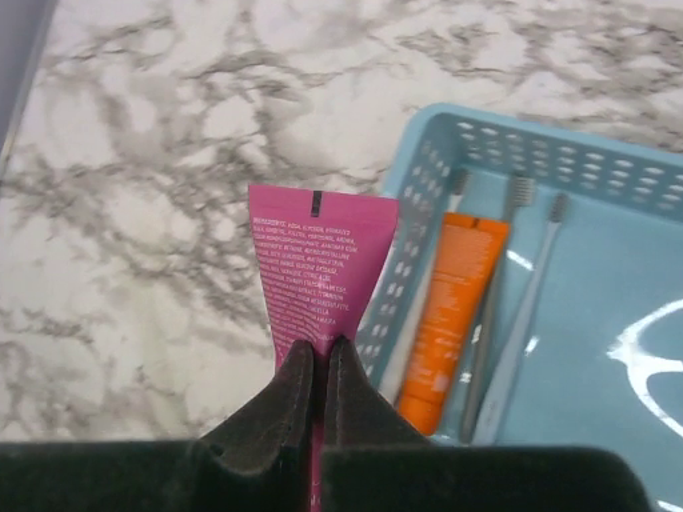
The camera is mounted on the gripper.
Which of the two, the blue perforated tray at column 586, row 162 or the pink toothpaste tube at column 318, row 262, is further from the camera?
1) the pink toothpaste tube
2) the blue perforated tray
2) the blue perforated tray
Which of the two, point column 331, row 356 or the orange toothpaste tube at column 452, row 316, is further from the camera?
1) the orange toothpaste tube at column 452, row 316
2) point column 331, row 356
1) the orange toothpaste tube at column 452, row 316
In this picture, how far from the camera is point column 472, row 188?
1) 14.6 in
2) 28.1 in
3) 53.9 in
1) 14.6 in
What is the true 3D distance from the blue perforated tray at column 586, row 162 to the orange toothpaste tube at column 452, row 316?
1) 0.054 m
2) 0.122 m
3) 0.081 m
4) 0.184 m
2) 0.122 m
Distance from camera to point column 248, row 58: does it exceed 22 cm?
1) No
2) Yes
2) Yes
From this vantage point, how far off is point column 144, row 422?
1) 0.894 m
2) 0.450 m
2) 0.450 m
